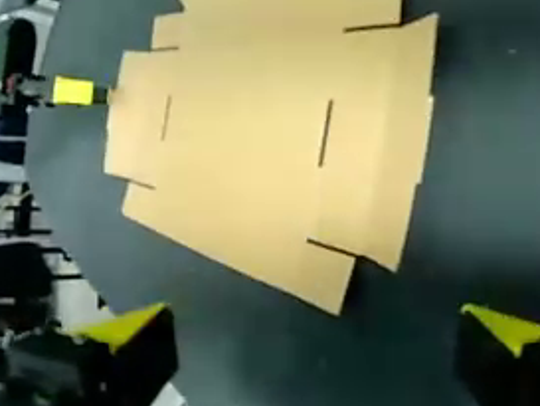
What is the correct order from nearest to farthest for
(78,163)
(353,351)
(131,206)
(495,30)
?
(495,30) < (353,351) < (131,206) < (78,163)

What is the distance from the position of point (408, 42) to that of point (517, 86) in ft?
0.24

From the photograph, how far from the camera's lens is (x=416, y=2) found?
221 millimetres

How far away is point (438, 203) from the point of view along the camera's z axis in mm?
214

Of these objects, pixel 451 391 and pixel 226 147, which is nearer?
pixel 451 391

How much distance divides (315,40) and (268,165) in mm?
95

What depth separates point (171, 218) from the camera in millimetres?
377

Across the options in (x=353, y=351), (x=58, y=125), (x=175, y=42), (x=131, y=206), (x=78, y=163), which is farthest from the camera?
(x=58, y=125)

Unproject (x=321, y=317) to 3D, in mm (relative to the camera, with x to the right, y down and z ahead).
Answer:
(32, 76, 264)

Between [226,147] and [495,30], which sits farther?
[226,147]

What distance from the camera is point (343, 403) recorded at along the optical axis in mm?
250

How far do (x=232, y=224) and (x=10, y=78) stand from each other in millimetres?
311

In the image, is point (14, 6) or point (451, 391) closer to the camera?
point (451, 391)

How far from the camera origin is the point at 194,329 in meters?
0.35

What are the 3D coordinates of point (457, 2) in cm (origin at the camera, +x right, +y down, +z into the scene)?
(10.9, -11.5, 20.3)

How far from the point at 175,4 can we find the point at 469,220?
364 millimetres

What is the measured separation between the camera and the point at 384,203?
0.771 ft

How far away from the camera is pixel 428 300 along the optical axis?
8.50 inches

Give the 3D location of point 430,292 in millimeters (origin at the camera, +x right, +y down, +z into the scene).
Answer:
(88, 51, 215)

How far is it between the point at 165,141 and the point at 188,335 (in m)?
0.18

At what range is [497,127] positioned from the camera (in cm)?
19.1

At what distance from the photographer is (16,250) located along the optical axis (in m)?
2.51

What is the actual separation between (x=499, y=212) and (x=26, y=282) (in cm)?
312.7
